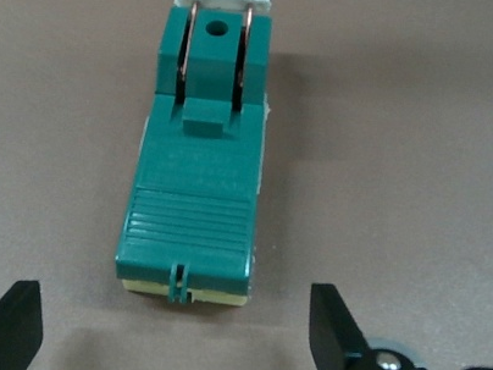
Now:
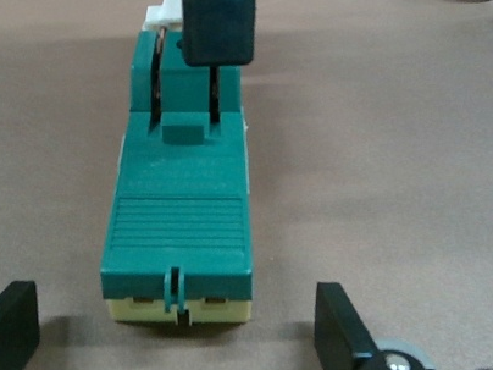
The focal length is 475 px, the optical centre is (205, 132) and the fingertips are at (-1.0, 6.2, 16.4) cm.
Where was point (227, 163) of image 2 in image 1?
[242, 161]
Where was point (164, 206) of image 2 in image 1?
[177, 202]
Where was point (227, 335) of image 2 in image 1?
[227, 314]
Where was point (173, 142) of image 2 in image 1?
[193, 134]
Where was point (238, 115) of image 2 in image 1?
[260, 107]
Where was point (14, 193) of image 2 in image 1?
[42, 158]
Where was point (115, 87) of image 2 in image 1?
[147, 45]
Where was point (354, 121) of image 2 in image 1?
[381, 106]
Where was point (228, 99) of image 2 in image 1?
[252, 90]
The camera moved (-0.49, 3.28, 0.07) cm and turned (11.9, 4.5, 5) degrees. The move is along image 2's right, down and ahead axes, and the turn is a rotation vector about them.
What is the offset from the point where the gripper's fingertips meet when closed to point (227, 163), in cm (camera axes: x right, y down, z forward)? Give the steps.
Same point in image 1: (242, 161)
Lens distortion: small
With the camera's turn undone = (242, 161) rotated by (-11.9, -4.5, -5) degrees = (212, 261)
Shift in y = 261 - 163 = 98 px
Pixels from centre = 261 - 132 = 129 px
Depth = (focal length · move down - pixels from centre · move ahead) / shift = (475 · 3.28 - 129 · 0.07) / 98 = (1558 - 9.03) / 98 = 1548.97 / 98 = 15.8 cm
Right of the camera = (x - centre x) · depth / focal length = (227 - 205) · 15.8 / 475 = 0.7 cm
Down from the camera = (y - centre y) · depth / focal length = (163 - 132) · 15.8 / 475 = 1.0 cm
From the fingertips = (right, down, depth) - fingertips = (0.7, 1.0, 15.8) - (-1.0, 6.2, 16.4) = (1.7, -5.2, -0.6) cm
Would the fingertips close on that exact spot? no
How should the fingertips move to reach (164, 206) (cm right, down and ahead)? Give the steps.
Same point in image 1: (177, 202)
Lens distortion: small
With the camera's turn undone = (177, 202) rotated by (-11.9, -4.5, -5) degrees = (148, 313)
Shift in y = 313 - 206 = 107 px
Pixels from centre = 313 - 132 = 181 px
Depth = (focal length · move down - pixels from centre · move ahead) / shift = (475 · 3.28 - 181 · 0.07) / 107 = (1558 - 12.67) / 107 = 1545.33 / 107 = 14.4 cm
Right of the camera = (x - centre x) · depth / focal length = (164 - 205) · 14.4 / 475 = -1.2 cm
Down from the camera = (y - centre y) · depth / focal length = (206 - 132) · 14.4 / 475 = 2.2 cm
From the fingertips = (right, down, depth) - fingertips = (-1.2, 2.2, 14.4) - (-1.0, 6.2, 16.4) = (-0.2, -4.0, -2.0) cm
Would the fingertips close on that exact spot? no
